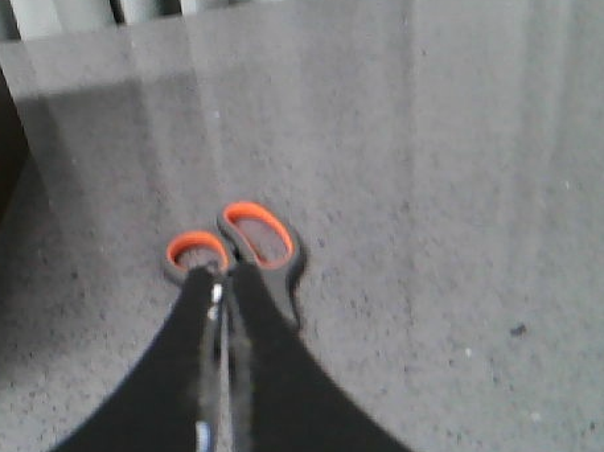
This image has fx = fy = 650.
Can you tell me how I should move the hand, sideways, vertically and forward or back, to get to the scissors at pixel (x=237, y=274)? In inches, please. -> 0.1 inches to the right / 0.4 inches up / 0.2 inches back
